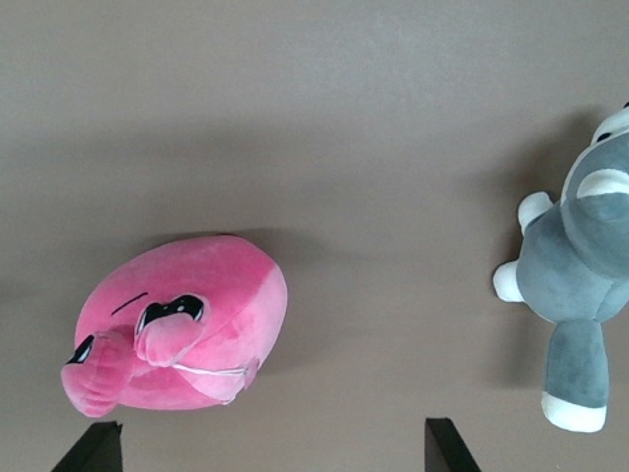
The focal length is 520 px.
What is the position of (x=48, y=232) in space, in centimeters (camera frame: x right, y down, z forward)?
(-26.0, -0.4, 49.7)

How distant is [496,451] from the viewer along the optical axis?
575mm

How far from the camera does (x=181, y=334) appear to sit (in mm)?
325

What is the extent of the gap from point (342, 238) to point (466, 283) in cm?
13.4

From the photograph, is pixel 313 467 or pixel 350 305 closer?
pixel 350 305

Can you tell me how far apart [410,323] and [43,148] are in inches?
15.58

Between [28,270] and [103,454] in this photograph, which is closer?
[103,454]

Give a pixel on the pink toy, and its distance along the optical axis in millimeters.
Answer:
(182, 333), 326 millimeters

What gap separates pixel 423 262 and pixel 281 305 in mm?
156

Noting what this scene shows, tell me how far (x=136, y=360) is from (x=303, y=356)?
21.3 cm

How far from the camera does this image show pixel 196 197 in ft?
1.611

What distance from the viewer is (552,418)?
0.444 metres

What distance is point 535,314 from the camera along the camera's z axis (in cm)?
52.9

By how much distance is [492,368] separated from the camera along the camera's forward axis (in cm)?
54.6

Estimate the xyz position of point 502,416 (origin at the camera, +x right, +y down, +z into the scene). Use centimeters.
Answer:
(20.6, 19.9, 56.3)

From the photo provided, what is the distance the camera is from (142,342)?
32.6 centimetres

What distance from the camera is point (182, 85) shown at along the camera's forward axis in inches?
18.23

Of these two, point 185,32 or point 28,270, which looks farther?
point 28,270
